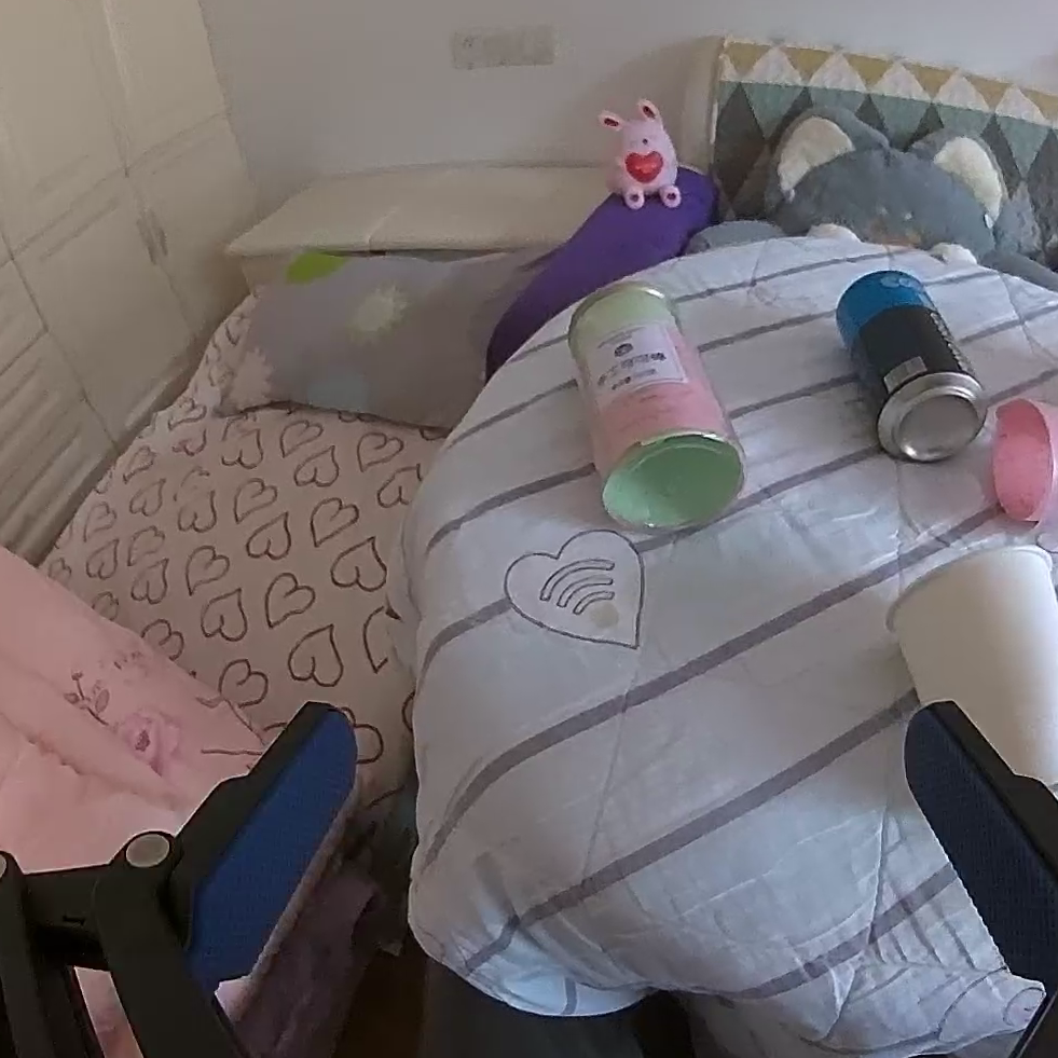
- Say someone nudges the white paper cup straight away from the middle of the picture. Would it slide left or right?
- right
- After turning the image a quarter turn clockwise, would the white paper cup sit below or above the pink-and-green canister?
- below
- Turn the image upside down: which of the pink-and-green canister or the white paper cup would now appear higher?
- the white paper cup
